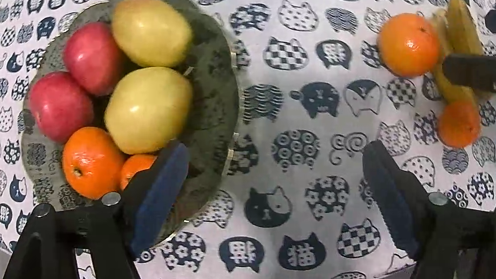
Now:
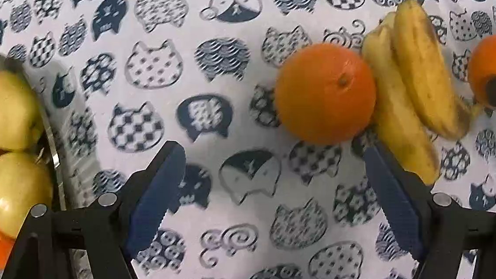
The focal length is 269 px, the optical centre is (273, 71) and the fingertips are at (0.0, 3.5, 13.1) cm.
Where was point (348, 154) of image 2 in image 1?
[420, 94]
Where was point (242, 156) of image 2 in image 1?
[358, 83]
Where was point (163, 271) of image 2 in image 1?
[301, 167]
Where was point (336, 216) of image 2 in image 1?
[415, 135]
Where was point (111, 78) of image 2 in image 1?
[265, 20]
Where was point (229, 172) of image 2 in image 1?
[350, 93]
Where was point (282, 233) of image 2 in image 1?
[383, 142]
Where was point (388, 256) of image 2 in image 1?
[451, 171]
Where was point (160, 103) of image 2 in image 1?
[304, 41]
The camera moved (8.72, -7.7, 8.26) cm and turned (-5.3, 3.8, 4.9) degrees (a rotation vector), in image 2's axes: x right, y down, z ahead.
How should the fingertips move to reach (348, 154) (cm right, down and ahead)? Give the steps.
In image 1: (420, 94)
Lens distortion: large, but it mostly cancels out here
Without the rotation = (420, 94) rotated by (5.3, -3.8, -4.9) degrees = (398, 57)
Parallax in y = 57 - 154 = -97 px
Pixels from centre = 57 - 71 = -14 px
Depth = (focal length * move down - pixels from centre * move ahead) / parallax = (269 * (-7.7) - (-14) * 8.26) / (-97) = (-2071.3 - (-115.64)) / (-97) = -1955.66 / (-97) = 20.2 cm
Right of the camera: about 5.9 cm
Down from the camera: about 6.6 cm
Offset = (right, down, depth) - fingertips = (5.9, 6.6, 20.2) - (0.0, 3.5, 13.1) = (5.9, 3.1, 7.1) cm
Between the fingers? no
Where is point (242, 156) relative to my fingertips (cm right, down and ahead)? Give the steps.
In image 1: (358, 83)
Lens distortion: small
Without the rotation = (358, 83) rotated by (5.3, -3.8, -4.9) degrees = (339, 52)
Parallax in y = 52 - 156 = -104 px
Pixels from centre = 52 - 71 = -19 px
Depth = (focal length * move down - pixels from centre * move ahead) / parallax = (269 * (-7.7) - (-19) * 8.26) / (-104) = (-2071.3 - (-156.94)) / (-104) = -1914.36 / (-104) = 18.4 cm
Right of the camera: about -2.2 cm
Down from the camera: about 6.0 cm
Offset = (right, down, depth) - fingertips = (-2.2, 6.0, 18.4) - (0.0, 3.5, 13.1) = (-2.2, 2.5, 5.3) cm
Between the fingers? no
